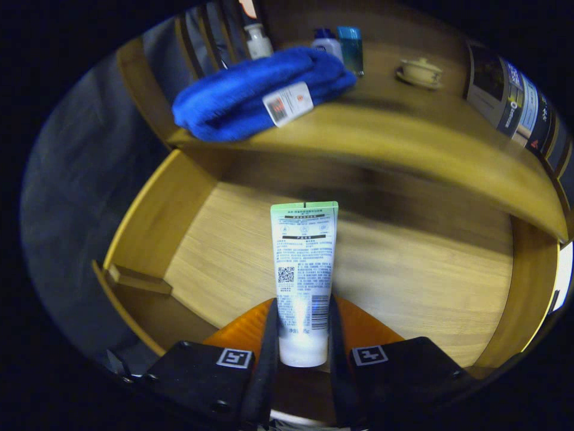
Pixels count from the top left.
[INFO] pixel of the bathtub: bathtub not visible
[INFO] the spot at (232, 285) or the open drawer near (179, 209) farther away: open drawer near (179, 209)
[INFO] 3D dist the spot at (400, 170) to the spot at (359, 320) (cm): 13
